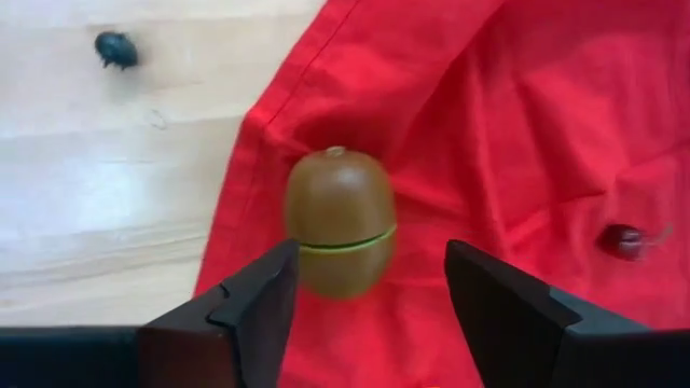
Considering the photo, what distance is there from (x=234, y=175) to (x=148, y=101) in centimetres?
5.1

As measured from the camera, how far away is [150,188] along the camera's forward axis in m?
0.167

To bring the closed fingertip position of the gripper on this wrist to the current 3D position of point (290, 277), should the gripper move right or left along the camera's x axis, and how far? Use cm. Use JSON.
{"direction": "left", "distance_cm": 2.5}

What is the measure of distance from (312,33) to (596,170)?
0.167 metres

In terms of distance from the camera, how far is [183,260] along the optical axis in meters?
0.175

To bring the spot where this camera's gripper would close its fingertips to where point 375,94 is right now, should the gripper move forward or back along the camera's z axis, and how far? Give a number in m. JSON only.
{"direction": "forward", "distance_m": 0.042}

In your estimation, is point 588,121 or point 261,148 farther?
point 588,121

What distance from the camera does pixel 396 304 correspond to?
18.9 cm

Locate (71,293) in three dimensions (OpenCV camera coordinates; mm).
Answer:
(-135, 48, 170)

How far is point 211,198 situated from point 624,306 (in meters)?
0.257

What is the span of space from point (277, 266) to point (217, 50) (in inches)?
4.82

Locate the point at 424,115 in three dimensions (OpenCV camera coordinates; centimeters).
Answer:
(3.7, -3.9, 16.9)

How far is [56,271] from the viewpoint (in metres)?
0.167

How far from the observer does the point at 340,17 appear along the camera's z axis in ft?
0.522

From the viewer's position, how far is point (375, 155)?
6.58 inches

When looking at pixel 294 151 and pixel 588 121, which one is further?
pixel 588 121

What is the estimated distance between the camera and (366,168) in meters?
0.143

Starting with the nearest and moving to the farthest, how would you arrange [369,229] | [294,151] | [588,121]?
1. [369,229]
2. [294,151]
3. [588,121]

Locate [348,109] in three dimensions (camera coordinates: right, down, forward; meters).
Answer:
(0.001, -0.039, 0.154)

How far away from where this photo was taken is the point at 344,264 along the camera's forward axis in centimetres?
14.1

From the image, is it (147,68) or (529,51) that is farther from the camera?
(529,51)

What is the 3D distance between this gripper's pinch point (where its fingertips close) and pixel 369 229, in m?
0.032

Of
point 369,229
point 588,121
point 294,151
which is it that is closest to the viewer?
point 369,229

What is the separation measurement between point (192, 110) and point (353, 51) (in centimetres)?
8.0

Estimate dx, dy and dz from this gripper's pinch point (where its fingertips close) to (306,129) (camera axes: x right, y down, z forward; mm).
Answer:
(-29, -50, 52)

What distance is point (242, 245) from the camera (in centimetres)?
17.6

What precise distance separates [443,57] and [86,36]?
15.4cm
